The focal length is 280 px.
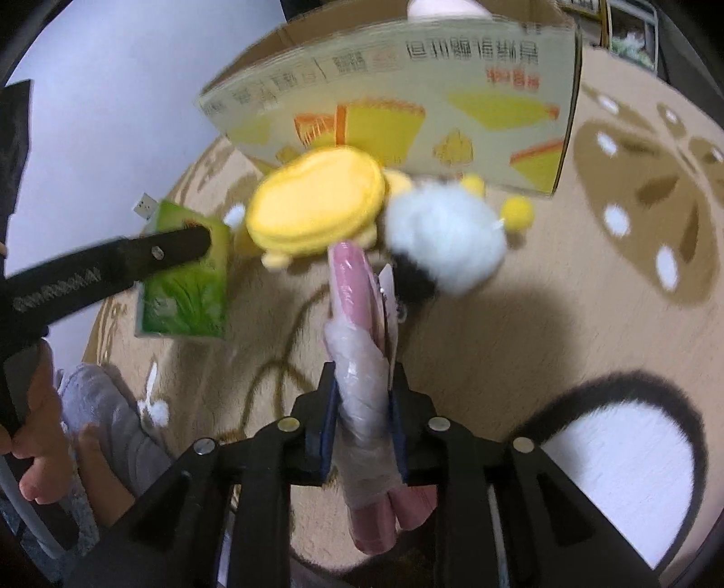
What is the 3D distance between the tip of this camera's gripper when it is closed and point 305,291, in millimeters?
73

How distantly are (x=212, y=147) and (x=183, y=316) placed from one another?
0.39 m

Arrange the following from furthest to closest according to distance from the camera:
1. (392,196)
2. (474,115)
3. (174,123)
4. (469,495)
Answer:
(174,123)
(392,196)
(474,115)
(469,495)

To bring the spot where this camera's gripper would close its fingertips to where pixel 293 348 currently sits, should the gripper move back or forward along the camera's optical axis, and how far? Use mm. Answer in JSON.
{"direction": "forward", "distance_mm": 35}

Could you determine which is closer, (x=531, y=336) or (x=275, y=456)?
(x=275, y=456)

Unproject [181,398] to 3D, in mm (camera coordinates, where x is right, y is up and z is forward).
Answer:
(-147, -81, 184)

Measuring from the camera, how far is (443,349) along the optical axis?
0.443ft

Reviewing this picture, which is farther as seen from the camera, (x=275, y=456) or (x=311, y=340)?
(x=311, y=340)

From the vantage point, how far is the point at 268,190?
16.2 cm

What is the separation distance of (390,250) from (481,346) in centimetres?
6.5

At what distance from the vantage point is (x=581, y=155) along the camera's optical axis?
134mm

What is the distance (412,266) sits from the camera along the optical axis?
0.12 m

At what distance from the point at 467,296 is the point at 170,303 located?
15.6 centimetres

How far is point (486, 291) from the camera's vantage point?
13.6 centimetres

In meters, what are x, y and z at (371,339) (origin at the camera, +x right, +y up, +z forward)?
(0.004, -0.014, 0.103)

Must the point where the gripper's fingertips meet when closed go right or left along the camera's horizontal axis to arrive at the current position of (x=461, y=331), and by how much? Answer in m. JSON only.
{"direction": "right", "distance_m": 0.050}

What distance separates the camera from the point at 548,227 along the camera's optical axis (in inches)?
5.24

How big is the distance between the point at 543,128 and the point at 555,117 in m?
0.01

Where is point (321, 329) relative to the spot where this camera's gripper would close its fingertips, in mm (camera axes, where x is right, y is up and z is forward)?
(-24, 19, 33)

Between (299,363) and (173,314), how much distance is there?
0.255 feet

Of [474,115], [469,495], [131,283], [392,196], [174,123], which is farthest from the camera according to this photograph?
[174,123]

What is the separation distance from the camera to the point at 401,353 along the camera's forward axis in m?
0.14

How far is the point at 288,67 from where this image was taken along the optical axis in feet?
0.35

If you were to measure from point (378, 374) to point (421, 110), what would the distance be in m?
0.13

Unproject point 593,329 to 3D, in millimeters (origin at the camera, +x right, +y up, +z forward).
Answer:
(120, -16, 107)

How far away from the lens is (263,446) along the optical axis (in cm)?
6.6
